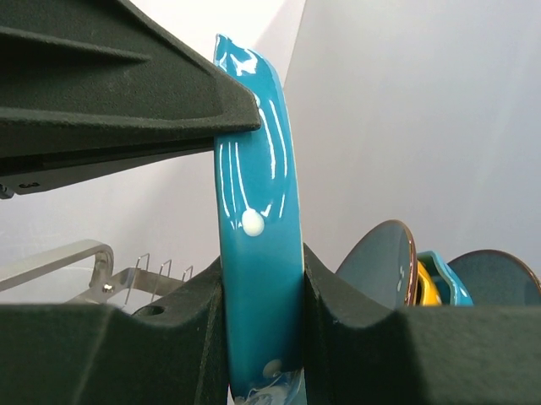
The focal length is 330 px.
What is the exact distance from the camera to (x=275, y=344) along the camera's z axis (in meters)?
0.100

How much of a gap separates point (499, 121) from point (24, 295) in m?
0.662

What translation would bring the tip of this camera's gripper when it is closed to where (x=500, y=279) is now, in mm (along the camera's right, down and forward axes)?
(177, 37, 102)

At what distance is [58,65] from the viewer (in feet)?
0.262

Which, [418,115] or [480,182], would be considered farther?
[418,115]

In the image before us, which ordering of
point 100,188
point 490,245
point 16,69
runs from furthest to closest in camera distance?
point 100,188, point 490,245, point 16,69

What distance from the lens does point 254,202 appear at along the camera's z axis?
0.100 meters

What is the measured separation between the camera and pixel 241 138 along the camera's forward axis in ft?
0.334

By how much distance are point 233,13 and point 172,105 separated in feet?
1.829

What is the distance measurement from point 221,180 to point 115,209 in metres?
0.444

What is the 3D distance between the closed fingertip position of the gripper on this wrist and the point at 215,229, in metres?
0.503

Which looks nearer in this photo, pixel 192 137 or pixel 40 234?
pixel 192 137

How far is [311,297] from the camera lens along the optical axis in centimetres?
9.2

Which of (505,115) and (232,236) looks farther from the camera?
(505,115)

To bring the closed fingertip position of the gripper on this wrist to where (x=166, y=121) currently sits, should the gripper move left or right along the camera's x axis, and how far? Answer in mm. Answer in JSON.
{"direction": "left", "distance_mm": 26}

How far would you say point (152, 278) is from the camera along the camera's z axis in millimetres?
420

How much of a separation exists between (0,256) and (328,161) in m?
0.497

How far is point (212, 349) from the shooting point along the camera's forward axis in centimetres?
8.0

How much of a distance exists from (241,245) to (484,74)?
495 mm

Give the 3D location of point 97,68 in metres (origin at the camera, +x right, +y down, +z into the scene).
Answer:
(-0.044, -0.035, 0.083)

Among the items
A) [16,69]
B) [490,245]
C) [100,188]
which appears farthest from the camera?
[100,188]

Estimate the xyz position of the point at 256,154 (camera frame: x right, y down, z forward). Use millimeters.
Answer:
(-4, -16, 102)

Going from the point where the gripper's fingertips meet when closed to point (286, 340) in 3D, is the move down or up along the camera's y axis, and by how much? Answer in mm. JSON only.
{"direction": "down", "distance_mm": 22}

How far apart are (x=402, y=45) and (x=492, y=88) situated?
0.516 ft

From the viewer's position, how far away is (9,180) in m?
0.094

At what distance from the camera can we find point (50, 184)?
0.339 feet

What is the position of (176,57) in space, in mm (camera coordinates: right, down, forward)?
(-26, -41, 92)
